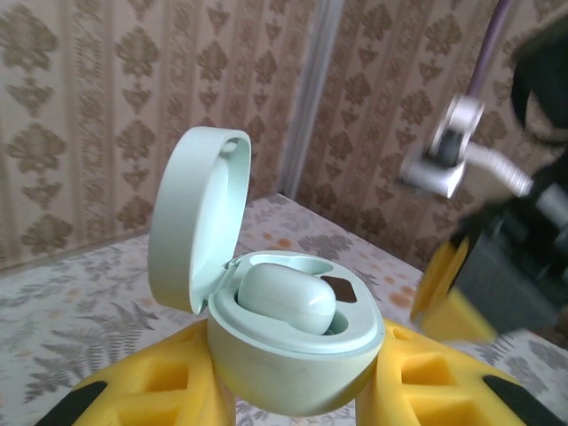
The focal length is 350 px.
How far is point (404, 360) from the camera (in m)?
0.066
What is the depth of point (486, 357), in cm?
52.6
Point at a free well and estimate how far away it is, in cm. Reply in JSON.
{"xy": [311, 264], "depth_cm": 10.4}
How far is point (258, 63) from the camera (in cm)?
69.9
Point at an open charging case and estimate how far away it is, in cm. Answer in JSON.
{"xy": [297, 346], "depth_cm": 6.0}
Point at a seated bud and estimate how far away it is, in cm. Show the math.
Pixel: (285, 298)
Edge pixels: (243, 278), (334, 313)
Span in pixels = √((334 − 243)² + (313 − 278)²) = 97 px
Physical span ≈ 2.0 cm
Distance from the camera = focal length × physical span ÷ span in pixels = 350 × 2.0 ÷ 97 = 7.2 cm
